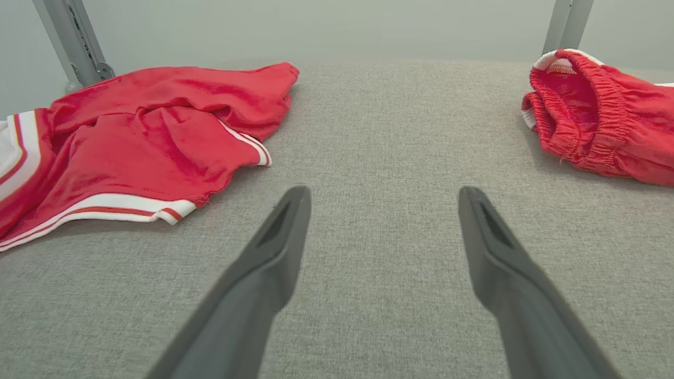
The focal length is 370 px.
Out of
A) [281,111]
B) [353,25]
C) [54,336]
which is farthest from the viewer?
[353,25]

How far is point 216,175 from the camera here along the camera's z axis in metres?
0.266

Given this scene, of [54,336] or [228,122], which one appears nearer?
[54,336]

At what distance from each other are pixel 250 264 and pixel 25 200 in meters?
0.282

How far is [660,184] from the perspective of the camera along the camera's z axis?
0.240m

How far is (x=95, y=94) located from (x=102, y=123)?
3.86 inches

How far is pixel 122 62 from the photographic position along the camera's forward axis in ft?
2.846

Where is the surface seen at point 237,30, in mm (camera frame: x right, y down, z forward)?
(-207, -336, 789)

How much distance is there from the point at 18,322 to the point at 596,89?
0.392 metres

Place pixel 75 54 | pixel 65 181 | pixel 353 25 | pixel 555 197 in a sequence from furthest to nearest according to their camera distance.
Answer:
pixel 75 54
pixel 353 25
pixel 65 181
pixel 555 197

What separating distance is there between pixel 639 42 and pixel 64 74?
1.147m

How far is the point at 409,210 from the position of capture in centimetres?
24.9

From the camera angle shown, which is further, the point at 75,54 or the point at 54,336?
the point at 75,54

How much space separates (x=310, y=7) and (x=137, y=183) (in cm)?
61.0

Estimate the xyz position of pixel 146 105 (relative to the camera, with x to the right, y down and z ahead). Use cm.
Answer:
(-15.3, -6.9, 31.2)

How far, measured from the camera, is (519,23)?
0.705 meters

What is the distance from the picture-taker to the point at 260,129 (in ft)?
1.050

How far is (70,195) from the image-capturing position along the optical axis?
0.269 metres

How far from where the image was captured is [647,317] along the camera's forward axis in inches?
7.26

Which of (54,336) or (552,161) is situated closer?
(54,336)

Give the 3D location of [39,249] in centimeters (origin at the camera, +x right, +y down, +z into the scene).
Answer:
(-19.6, 4.0, 25.9)

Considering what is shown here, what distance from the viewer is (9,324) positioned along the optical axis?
0.218 meters

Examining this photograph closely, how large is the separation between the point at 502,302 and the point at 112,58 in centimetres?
100.6
